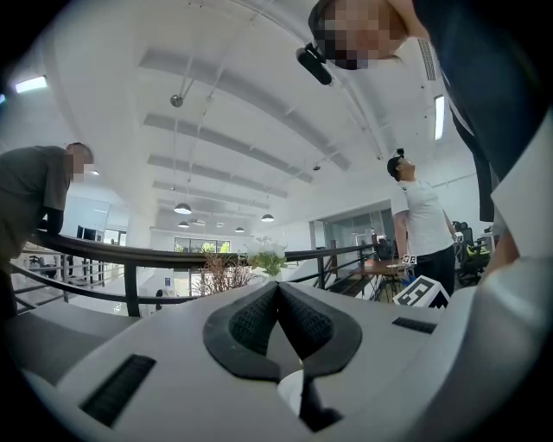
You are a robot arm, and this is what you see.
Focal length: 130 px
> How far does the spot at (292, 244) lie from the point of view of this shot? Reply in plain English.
The depth of the spot at (292, 244) is 221.7 in.
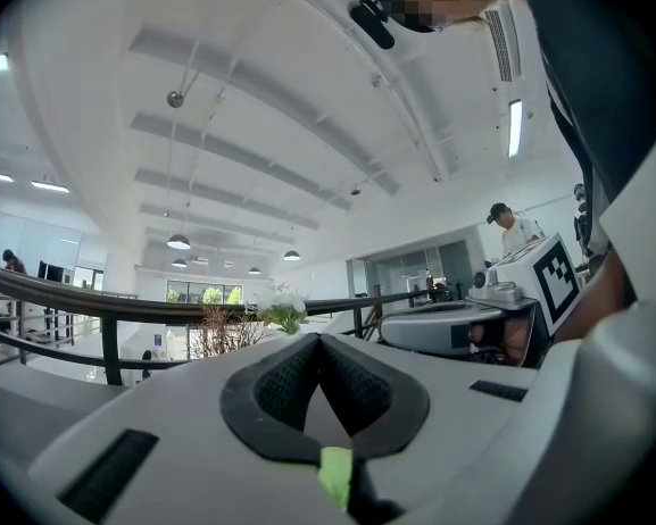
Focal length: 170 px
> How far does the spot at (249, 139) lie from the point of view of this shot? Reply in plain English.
The depth of the spot at (249, 139) is 97.9 in.
